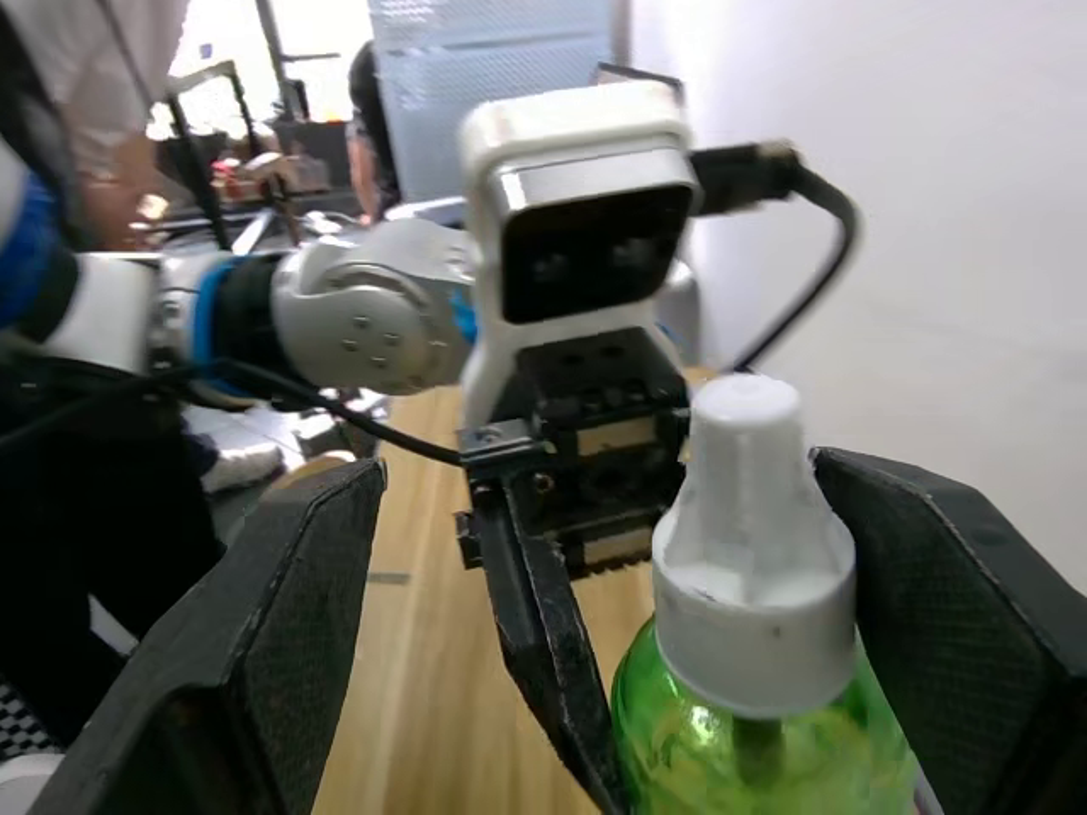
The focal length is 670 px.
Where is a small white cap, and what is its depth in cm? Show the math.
Pixel: (753, 550)
Edges: (753, 376), (753, 717)
Span in the image = 717 - 376 = 341 px
Real span ≈ 4.3 cm
Depth = focal length · real span / span in the image = 670 · 4.3 / 341 = 8.4 cm
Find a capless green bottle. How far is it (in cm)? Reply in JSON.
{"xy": [753, 712], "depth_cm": 8.3}
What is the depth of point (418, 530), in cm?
47.2
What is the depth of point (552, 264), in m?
0.140
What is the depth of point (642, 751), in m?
0.095
